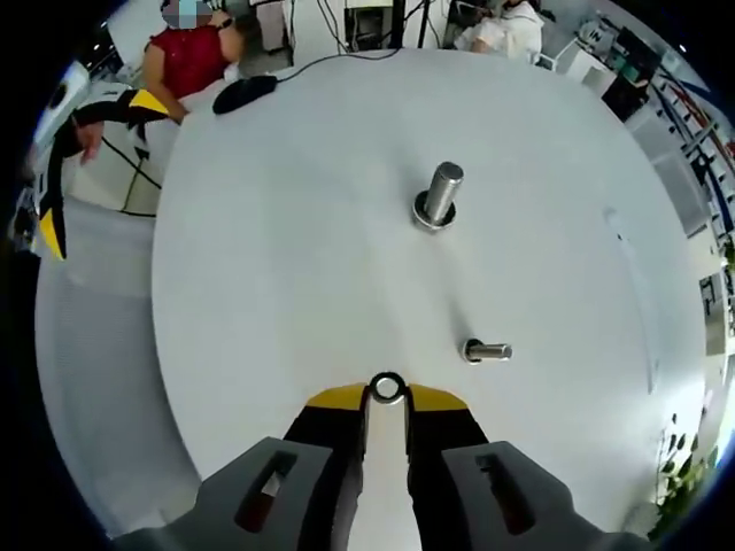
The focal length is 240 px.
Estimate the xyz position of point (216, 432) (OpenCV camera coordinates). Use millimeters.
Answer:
(-148, 140, 156)

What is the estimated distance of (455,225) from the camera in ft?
0.682

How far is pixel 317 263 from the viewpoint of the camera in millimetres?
197

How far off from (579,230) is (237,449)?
430mm

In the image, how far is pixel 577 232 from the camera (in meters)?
0.212

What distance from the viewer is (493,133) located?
24.5cm

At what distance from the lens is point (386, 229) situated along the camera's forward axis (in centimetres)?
20.6

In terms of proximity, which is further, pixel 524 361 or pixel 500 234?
pixel 500 234

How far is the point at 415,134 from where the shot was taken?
23.8 centimetres

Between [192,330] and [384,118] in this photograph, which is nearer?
[192,330]

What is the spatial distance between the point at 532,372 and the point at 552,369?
0.089 feet

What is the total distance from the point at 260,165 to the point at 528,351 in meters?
0.328

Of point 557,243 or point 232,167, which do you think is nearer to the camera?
point 557,243

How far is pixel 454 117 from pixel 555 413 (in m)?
0.358

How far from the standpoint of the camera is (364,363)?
0.583 ft

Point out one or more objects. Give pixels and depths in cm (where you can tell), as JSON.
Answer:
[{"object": "large upright bolt", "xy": [436, 195], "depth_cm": 16.2}, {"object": "small metal washer", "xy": [389, 389]}, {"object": "thin small upright bolt", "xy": [488, 352], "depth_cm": 14.2}]

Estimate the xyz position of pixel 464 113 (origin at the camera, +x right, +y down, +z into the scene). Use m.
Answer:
(0.118, -0.225, 0.255)

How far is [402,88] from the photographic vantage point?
0.267m
